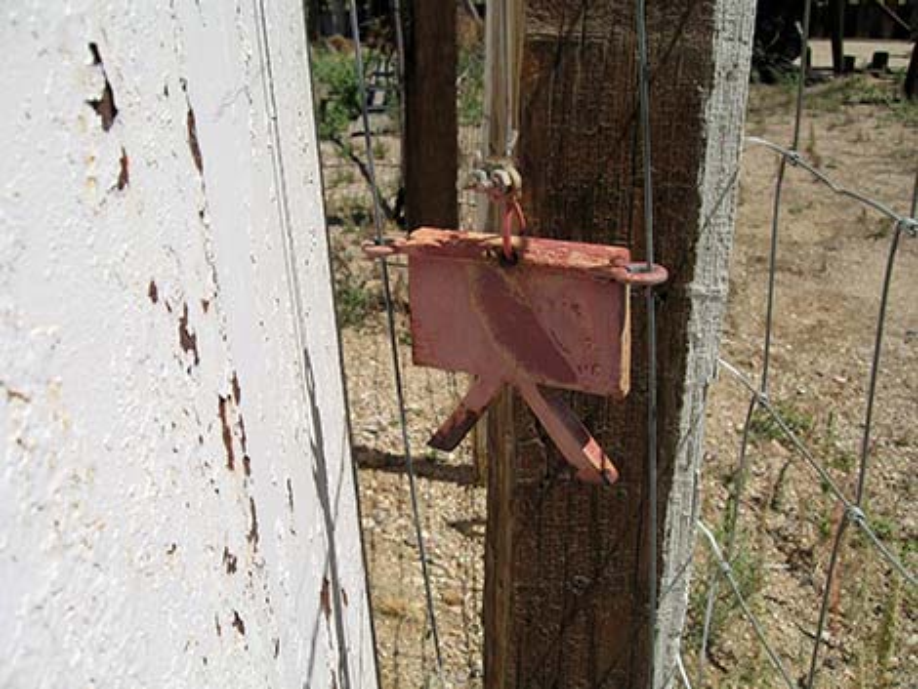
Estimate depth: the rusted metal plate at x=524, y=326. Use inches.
30.2 inches
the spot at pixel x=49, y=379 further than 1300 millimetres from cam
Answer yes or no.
no
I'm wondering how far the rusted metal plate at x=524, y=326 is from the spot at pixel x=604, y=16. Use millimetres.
168 millimetres
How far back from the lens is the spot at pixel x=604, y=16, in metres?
0.769 metres
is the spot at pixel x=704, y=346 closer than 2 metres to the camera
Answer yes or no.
yes
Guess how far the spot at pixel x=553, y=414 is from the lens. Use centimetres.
77.0 centimetres
